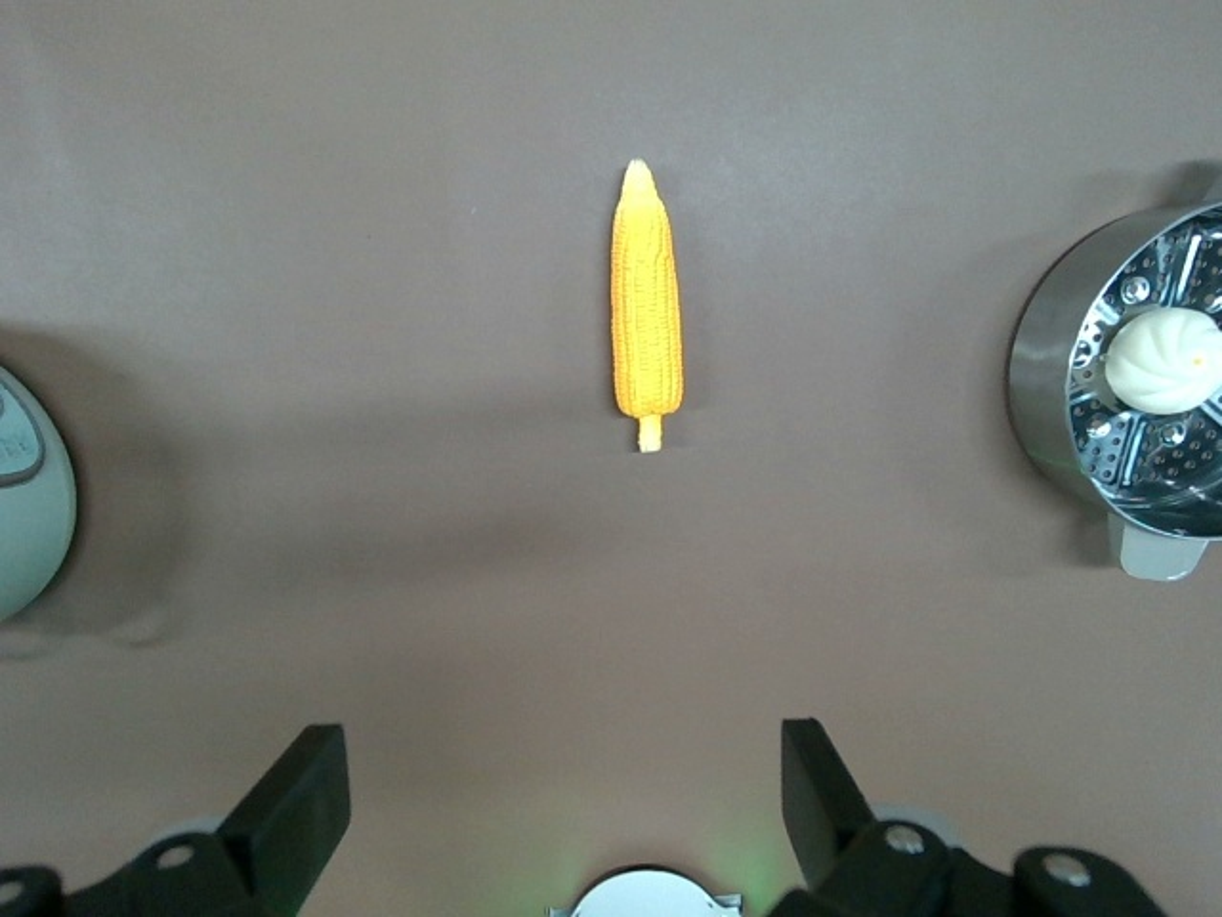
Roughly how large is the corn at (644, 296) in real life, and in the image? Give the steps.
Physical size: about 20.5 cm
Opposite edges: (637, 161), (652, 451)
Size in pixels = sqrt((652 - 637)^2 + (451 - 161)^2) = 290 px
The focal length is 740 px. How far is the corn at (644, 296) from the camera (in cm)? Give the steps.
Depth = focal length * physical size / size in pixels = 740 * 20.5 / 290 = 52.3 cm
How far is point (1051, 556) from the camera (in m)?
0.599
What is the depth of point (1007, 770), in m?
0.640
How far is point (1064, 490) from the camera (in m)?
0.581
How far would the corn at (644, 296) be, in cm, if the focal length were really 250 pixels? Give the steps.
Depth = focal length * physical size / size in pixels = 250 * 20.5 / 290 = 17.7 cm
